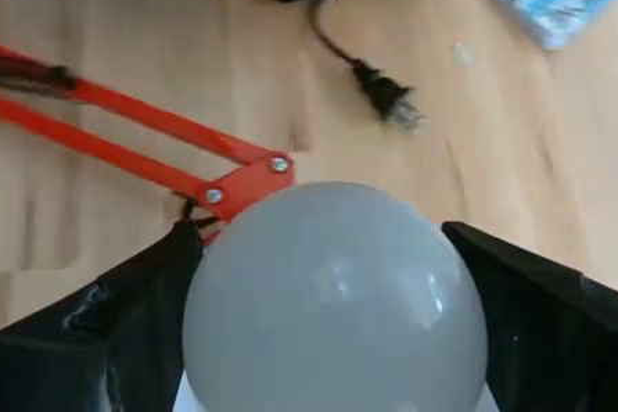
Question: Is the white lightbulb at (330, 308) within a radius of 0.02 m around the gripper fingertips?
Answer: No

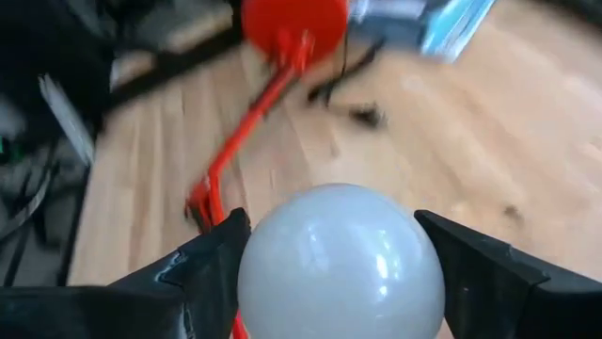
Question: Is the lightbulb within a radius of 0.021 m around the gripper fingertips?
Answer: No

